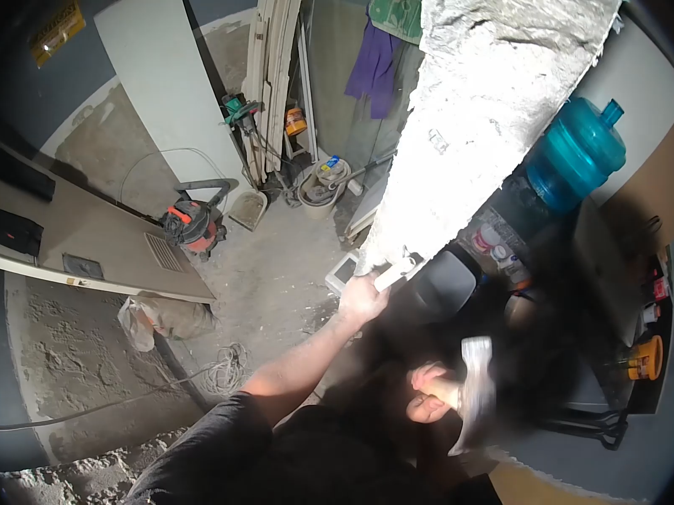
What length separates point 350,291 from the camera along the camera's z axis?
48.2cm

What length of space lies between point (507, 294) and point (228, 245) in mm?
1841

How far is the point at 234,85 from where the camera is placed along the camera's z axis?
1.349 m

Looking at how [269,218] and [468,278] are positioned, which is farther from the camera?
[269,218]

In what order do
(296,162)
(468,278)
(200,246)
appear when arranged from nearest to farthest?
(468,278)
(200,246)
(296,162)

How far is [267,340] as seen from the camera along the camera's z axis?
57.01 inches

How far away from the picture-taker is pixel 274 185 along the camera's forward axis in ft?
6.236

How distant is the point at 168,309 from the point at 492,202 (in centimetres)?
136.8

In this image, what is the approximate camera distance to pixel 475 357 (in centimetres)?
19.2

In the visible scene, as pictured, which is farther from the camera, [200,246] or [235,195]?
[235,195]

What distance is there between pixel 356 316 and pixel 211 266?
1.484 meters

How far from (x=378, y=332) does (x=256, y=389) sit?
48.51 inches

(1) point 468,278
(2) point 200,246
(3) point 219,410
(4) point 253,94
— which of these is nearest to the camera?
(3) point 219,410

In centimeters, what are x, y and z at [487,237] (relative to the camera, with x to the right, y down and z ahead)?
(86.9, -10.0, 131.8)

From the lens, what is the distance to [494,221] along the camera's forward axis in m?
0.697

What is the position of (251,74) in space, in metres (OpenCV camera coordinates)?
(-0.513, -1.093, 1.234)

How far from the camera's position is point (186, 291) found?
53.69 inches

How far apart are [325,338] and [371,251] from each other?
0.241 metres

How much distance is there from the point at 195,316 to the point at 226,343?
27.5 centimetres

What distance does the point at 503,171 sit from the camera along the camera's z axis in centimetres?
21.8

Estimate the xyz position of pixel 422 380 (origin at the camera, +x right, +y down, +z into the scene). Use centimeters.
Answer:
(12.9, 19.0, 34.0)

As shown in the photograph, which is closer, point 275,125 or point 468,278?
point 468,278

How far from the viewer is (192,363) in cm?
140.0
